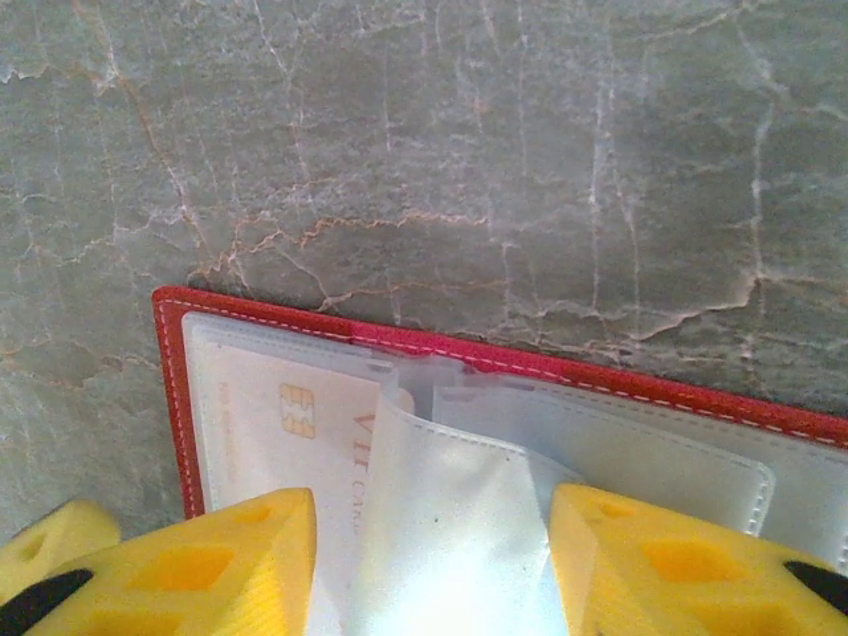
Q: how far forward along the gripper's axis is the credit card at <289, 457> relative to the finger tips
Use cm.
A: approx. 3 centimetres
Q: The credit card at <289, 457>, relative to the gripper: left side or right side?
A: left
